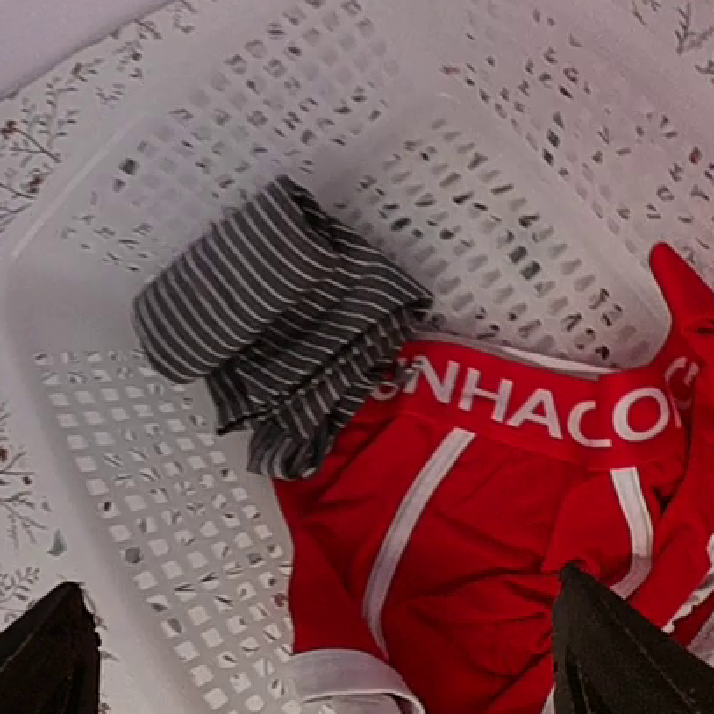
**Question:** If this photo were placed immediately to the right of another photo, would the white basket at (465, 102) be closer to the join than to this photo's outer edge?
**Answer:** no

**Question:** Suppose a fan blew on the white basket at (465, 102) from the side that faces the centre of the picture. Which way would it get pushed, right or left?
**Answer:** right

